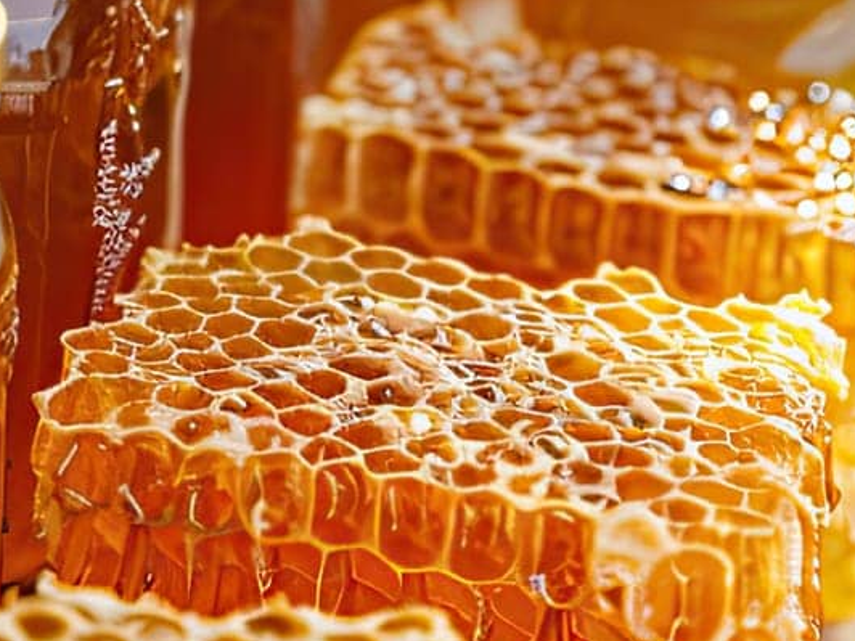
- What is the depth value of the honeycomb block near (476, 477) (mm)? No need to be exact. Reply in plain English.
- The honeycomb block near (476, 477) sits about 664 mm away.
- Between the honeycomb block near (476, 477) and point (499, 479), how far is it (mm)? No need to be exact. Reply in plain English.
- Around 3 mm.
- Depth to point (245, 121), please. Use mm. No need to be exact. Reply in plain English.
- Depth: 822 mm.
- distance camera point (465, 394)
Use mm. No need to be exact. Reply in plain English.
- Roughly 683 mm.
